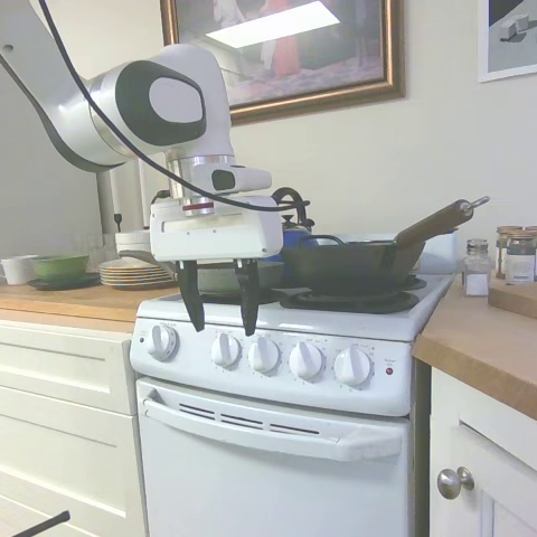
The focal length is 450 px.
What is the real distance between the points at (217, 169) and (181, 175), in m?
0.046
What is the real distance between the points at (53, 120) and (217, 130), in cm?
18.2
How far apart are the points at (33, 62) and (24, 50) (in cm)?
1.2
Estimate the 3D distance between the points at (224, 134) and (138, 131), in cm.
12.5
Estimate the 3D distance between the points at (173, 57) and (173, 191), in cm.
15.0
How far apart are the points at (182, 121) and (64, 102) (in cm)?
14.0
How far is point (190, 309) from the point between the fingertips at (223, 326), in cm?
5.2
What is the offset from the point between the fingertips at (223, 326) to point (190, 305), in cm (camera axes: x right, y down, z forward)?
-4.5, -2.6, 1.2
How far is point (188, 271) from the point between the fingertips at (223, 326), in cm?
8.7
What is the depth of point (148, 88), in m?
0.439
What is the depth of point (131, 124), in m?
0.442
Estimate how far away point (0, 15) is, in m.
0.432
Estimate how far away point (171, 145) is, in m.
0.480
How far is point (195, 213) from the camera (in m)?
0.563
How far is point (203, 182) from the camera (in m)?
0.521
